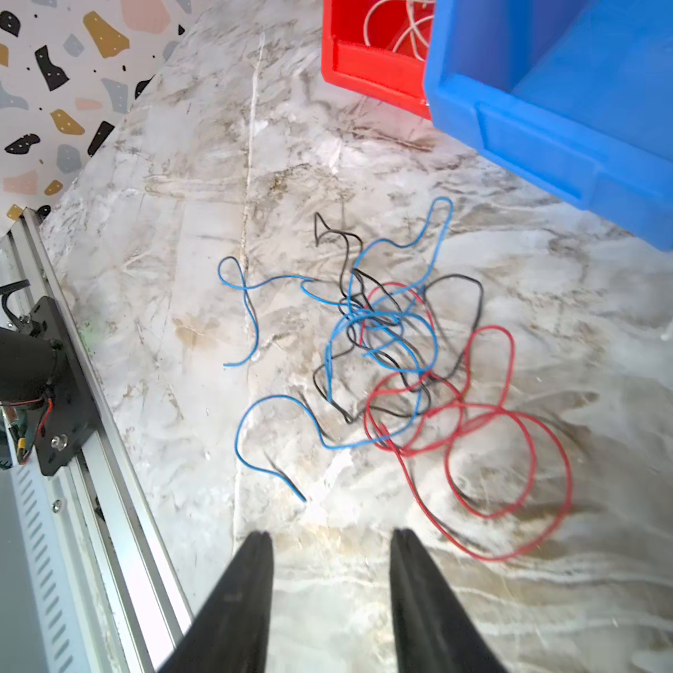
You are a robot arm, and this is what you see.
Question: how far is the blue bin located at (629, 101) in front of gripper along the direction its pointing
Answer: Around 197 millimetres to go.

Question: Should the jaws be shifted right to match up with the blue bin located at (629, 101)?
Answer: Yep

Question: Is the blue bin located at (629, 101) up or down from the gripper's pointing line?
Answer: Move the gripper up.

